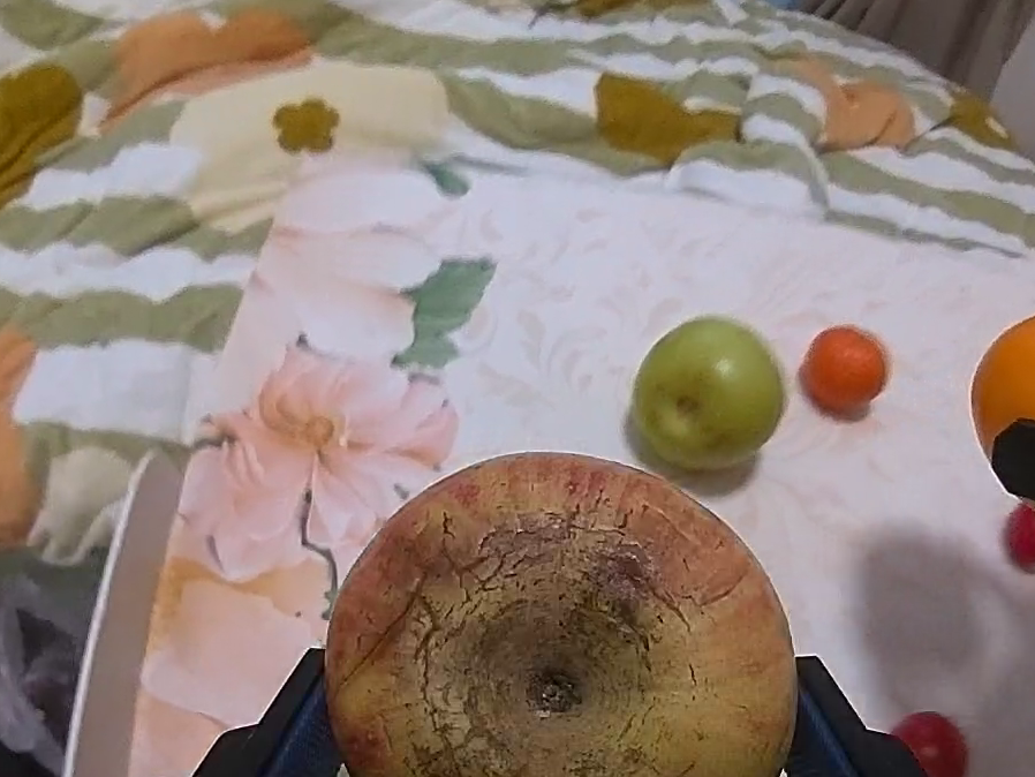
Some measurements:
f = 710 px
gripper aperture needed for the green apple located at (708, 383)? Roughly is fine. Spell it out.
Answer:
five centimetres
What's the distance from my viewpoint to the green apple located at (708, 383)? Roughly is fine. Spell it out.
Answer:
twenty-three centimetres
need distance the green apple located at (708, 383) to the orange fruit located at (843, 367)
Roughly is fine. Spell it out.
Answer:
eight centimetres
